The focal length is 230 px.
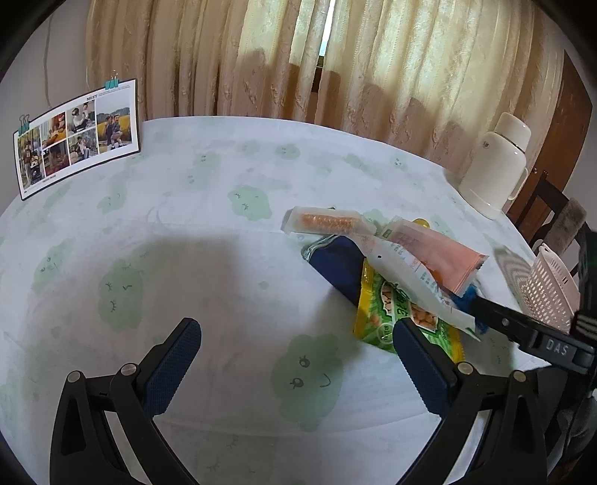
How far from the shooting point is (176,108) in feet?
2.266

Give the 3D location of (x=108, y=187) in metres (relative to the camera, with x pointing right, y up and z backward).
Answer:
(-0.265, 0.092, -0.232)

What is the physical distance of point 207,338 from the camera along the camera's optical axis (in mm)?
139

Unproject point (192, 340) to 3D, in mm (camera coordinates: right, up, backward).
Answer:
(-51, -42, -98)

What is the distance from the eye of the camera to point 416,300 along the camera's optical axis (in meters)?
0.132

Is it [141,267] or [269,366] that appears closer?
[269,366]

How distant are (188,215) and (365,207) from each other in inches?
8.37

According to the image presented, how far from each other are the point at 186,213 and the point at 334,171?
23.0cm

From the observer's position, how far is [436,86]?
2.115ft

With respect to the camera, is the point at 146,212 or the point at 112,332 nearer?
the point at 112,332

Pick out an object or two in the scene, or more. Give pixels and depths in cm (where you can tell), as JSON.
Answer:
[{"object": "pink packet", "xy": [440, 257], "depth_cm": 16.2}, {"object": "orange wafer strip", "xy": [328, 221], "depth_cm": 21.7}, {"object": "white pouch", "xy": [410, 276], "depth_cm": 13.3}, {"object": "table", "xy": [194, 238], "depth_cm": 19.8}, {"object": "green bag", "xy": [402, 313]}]

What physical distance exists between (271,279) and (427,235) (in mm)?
142

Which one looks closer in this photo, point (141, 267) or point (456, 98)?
point (141, 267)

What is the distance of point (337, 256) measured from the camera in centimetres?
19.2

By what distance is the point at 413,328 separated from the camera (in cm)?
9.5

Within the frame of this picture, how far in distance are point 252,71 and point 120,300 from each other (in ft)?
2.939

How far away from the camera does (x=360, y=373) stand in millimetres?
139

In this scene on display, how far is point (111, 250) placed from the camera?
16.9cm
